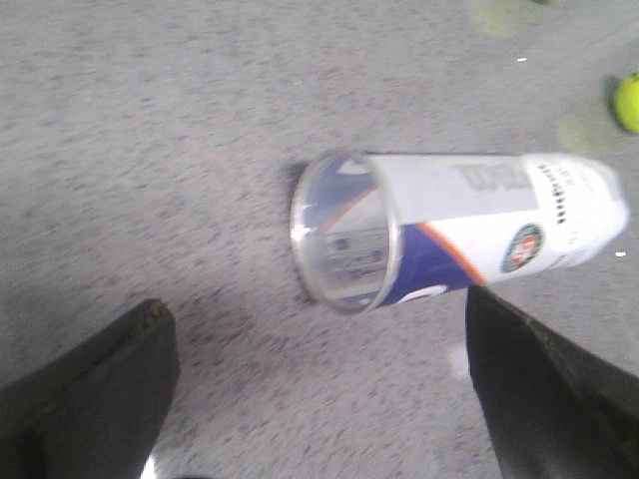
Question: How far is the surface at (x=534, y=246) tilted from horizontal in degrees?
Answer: 28 degrees

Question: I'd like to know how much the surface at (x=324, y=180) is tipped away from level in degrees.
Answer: 65 degrees

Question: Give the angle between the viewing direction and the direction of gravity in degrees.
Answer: 34 degrees

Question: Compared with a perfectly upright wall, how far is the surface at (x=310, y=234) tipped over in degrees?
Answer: 52 degrees

